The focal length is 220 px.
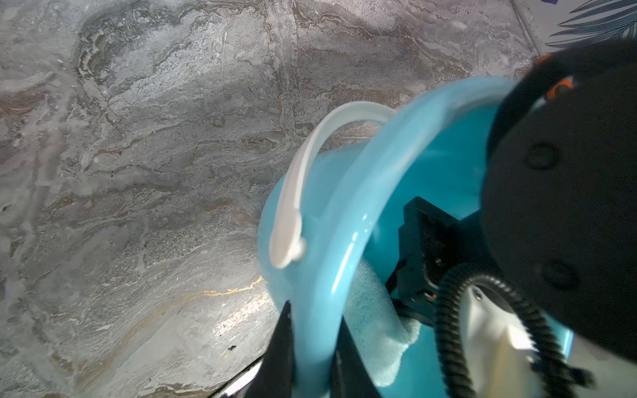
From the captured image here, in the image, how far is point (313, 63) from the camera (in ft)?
0.915

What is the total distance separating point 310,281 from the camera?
0.072 metres

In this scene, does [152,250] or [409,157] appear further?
[152,250]

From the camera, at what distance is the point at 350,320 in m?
0.142

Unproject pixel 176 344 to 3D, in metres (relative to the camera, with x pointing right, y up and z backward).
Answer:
(-0.137, -0.146, -0.223)

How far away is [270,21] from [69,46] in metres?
0.192

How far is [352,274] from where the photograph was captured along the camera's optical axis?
71mm

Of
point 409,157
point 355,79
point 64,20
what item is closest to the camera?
point 409,157

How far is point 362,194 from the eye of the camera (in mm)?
71

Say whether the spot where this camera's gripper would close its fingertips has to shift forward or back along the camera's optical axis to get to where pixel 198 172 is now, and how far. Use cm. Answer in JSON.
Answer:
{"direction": "forward", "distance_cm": 13.7}

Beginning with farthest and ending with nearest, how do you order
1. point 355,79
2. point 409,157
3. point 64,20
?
point 355,79 > point 64,20 > point 409,157

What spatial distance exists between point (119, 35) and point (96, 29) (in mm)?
18

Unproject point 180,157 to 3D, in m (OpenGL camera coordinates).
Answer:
(-0.136, 0.030, -0.228)

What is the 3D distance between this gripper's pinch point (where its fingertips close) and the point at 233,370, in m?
0.209

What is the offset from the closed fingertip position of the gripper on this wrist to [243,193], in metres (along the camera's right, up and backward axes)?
(-0.077, 0.046, -0.149)

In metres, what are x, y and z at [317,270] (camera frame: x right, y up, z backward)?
(0.001, -0.024, -0.071)

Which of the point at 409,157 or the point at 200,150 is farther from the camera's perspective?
the point at 200,150

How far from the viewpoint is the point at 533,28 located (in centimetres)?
42.6

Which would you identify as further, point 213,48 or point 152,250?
point 213,48

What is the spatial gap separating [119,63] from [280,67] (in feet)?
0.514

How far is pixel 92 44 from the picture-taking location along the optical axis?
8.12 inches

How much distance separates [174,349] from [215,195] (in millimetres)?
148

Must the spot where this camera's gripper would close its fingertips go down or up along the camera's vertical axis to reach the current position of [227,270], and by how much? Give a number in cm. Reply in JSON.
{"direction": "down", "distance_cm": 3.0}

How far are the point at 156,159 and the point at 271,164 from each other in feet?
0.370

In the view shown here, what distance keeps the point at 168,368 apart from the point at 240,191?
0.178m

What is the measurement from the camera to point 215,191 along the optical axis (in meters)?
0.236

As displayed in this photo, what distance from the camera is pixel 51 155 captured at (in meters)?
0.199
